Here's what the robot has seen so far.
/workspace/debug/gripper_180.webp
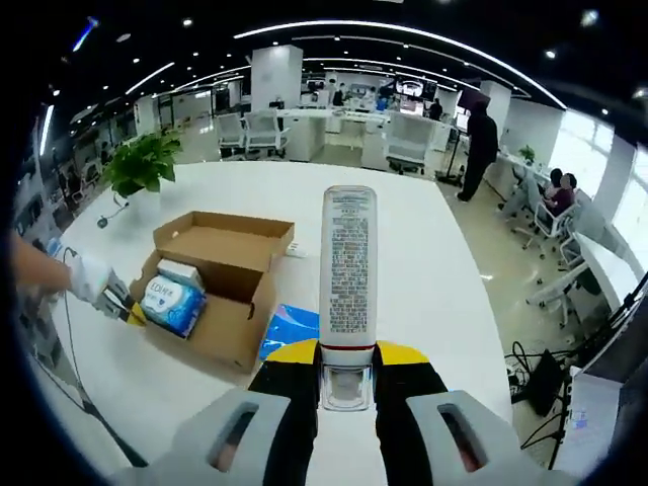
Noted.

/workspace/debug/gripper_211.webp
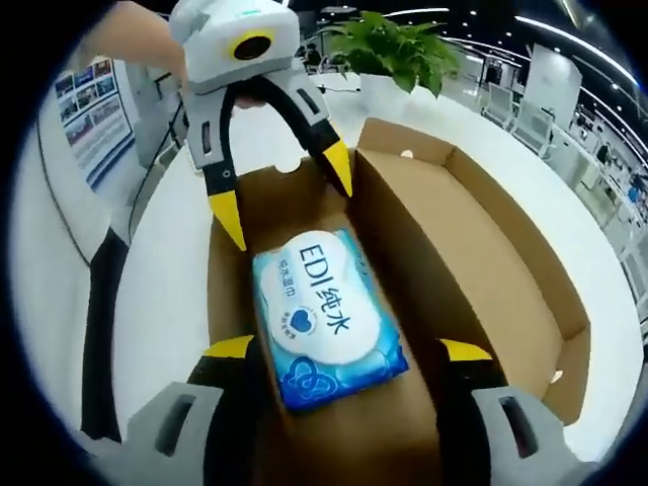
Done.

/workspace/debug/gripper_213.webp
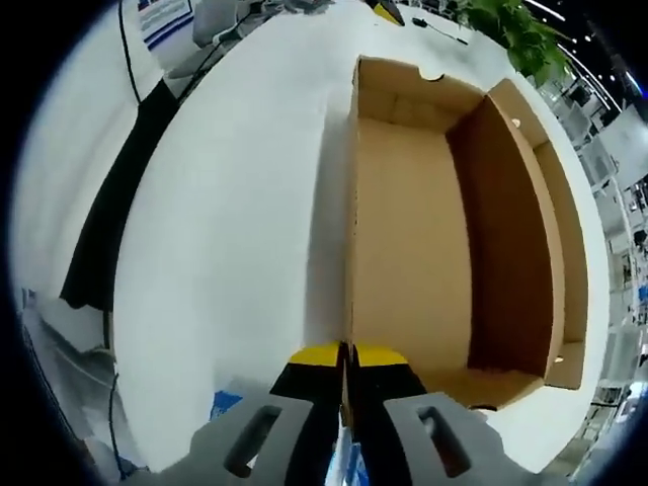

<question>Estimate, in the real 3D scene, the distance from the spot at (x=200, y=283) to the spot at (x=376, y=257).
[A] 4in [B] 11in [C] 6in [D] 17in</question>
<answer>C</answer>
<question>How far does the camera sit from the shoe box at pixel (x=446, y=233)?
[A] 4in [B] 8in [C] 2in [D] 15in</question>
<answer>B</answer>
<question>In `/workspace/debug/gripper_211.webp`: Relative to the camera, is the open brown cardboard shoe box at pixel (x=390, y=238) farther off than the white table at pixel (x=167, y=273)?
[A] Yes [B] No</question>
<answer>B</answer>
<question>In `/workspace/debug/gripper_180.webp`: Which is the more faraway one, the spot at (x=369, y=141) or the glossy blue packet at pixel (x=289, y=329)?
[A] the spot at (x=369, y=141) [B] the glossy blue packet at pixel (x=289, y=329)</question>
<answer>A</answer>
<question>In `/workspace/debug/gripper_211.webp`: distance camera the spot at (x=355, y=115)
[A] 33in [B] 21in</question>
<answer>B</answer>
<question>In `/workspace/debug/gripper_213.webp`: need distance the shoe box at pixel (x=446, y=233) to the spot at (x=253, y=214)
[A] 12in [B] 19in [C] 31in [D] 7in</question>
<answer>D</answer>
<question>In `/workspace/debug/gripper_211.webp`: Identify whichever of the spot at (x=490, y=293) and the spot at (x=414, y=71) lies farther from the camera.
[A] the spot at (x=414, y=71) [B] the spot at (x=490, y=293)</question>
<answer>A</answer>
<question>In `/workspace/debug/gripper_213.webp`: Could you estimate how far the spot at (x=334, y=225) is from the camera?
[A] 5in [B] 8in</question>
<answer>B</answer>
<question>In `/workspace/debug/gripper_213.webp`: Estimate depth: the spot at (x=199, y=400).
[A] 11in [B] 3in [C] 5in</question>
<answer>C</answer>
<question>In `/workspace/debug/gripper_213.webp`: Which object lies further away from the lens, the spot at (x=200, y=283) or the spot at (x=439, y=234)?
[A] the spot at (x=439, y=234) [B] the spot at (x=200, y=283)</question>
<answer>A</answer>
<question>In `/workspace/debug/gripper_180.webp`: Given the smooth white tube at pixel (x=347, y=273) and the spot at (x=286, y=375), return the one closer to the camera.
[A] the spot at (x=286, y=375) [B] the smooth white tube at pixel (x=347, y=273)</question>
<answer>A</answer>
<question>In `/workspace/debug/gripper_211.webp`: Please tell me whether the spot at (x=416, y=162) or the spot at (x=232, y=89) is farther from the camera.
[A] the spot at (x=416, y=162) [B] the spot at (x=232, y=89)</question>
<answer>A</answer>
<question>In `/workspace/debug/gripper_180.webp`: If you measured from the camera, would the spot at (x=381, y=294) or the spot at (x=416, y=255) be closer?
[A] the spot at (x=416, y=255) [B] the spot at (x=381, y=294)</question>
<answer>B</answer>
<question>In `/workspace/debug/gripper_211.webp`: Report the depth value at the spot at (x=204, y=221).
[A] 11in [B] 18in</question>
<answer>A</answer>
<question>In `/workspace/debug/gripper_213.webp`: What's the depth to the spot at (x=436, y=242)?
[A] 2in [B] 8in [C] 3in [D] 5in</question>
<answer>B</answer>
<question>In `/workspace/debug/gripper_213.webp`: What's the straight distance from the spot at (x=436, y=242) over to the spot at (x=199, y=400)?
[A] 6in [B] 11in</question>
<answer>B</answer>
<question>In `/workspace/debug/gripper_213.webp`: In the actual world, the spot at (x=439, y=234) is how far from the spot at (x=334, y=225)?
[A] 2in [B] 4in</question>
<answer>B</answer>
